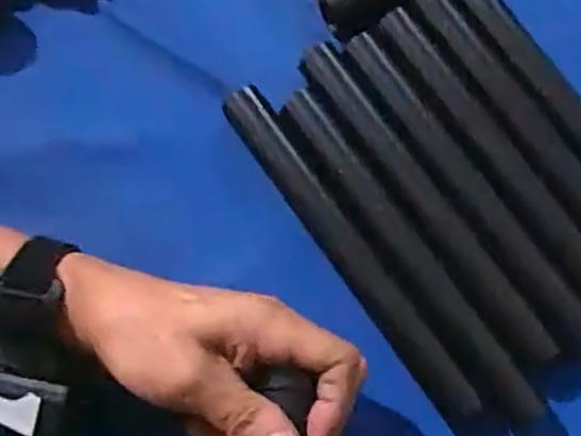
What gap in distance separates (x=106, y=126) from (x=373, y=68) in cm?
16.0

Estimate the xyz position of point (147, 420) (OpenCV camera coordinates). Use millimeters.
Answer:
(-74, 105, 395)

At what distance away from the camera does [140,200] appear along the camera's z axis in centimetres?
45.7

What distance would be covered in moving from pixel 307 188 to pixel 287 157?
2.1cm

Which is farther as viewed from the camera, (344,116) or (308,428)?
(344,116)

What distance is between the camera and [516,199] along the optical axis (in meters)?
0.42

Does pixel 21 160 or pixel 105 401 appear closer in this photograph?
pixel 105 401

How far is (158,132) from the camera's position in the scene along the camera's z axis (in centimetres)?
46.6

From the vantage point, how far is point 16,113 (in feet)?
1.55

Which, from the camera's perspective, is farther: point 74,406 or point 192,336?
point 74,406

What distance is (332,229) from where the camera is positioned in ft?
1.44

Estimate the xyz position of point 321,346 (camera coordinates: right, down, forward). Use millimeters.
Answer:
(14, 58, 343)

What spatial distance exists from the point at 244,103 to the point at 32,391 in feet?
0.63

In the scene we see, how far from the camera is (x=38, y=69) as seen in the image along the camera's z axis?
480 mm

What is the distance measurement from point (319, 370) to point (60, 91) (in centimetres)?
24.4

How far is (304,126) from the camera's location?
447 mm

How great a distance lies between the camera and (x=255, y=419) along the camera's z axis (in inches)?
13.20

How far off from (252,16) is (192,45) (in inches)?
1.61

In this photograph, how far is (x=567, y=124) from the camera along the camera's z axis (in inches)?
17.30

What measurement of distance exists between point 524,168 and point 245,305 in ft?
0.62

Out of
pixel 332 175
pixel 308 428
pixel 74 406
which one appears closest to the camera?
pixel 308 428

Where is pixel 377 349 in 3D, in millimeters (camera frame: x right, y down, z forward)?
(48, 72, 413)

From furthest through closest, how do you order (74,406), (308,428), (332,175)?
(332,175), (74,406), (308,428)
